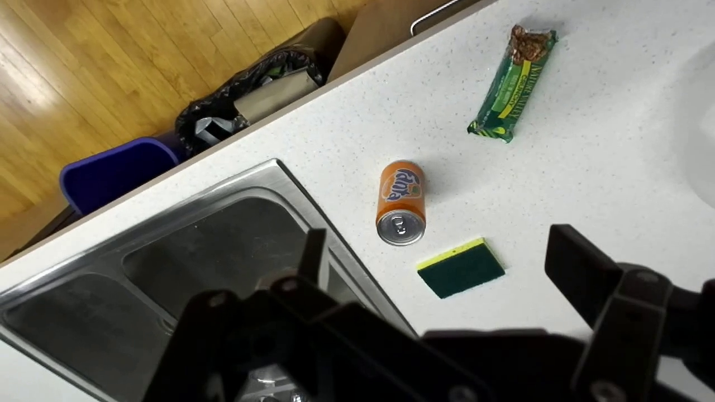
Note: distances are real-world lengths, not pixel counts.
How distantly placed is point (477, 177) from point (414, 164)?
0.083 metres

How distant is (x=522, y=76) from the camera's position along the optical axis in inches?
16.68

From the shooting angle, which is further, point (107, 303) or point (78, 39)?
point (78, 39)

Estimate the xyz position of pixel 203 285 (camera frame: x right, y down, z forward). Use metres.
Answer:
(-0.334, 0.187, 0.862)

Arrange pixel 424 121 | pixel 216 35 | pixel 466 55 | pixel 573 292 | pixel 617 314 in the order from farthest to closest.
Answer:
pixel 216 35
pixel 424 121
pixel 466 55
pixel 573 292
pixel 617 314

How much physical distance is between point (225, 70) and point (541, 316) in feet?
3.992

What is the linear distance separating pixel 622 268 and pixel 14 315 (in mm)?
1121

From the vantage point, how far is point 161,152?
1027 millimetres

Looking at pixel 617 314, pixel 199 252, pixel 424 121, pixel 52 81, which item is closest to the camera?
pixel 617 314

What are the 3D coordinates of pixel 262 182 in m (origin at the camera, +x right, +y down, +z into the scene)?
(-0.137, -0.020, 0.564)

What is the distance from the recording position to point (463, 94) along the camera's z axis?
466 mm

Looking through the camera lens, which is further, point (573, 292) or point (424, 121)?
point (424, 121)

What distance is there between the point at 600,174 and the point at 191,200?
0.553 metres

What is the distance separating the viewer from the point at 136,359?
3.407ft

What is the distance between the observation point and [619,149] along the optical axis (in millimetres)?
486

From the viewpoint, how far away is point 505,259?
0.606 meters

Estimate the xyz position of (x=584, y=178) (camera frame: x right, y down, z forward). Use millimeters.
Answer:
(281, -23, 514)

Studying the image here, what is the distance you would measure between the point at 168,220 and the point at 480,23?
0.512 m

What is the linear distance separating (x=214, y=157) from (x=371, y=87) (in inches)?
9.31

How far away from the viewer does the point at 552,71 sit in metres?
0.442

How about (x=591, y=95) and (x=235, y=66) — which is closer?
(x=591, y=95)

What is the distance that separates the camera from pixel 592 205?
53.6cm

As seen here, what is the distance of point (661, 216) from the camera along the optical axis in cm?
53.5
